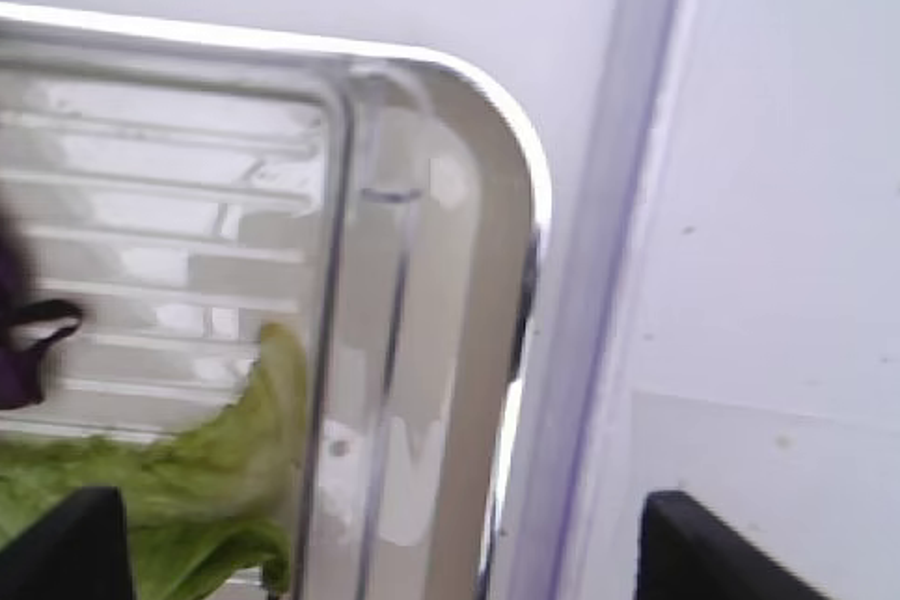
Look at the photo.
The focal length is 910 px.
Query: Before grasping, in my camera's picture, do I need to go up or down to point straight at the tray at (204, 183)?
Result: Should be up.
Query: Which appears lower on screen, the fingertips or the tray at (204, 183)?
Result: The fingertips are lower in the picture.
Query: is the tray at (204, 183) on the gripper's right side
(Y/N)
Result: N
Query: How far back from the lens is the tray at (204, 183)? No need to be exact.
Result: 20cm from the camera.
